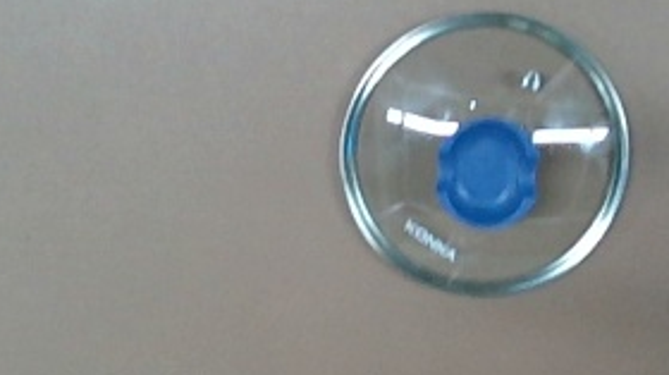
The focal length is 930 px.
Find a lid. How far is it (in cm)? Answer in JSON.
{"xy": [486, 127], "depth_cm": 50.9}
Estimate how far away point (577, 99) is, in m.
0.554
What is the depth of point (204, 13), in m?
0.543
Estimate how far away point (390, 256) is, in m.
0.578
